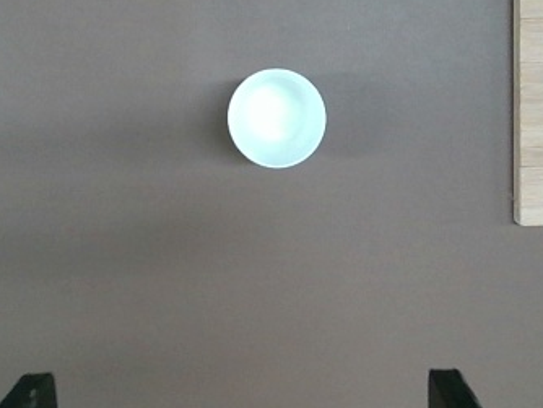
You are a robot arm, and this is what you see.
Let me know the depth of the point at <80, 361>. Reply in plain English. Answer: The point at <80, 361> sits about 61.4 cm away.
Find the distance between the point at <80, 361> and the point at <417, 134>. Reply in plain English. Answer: It comes to 38.2 cm.
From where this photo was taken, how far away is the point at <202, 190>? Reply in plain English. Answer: 58.0 cm or so.
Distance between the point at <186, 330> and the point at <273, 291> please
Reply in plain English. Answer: It's about 9.1 cm.
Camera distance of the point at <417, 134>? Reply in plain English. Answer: About 56.9 cm.
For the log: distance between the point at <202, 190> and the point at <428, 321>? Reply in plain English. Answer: Roughly 24.7 cm in a straight line.
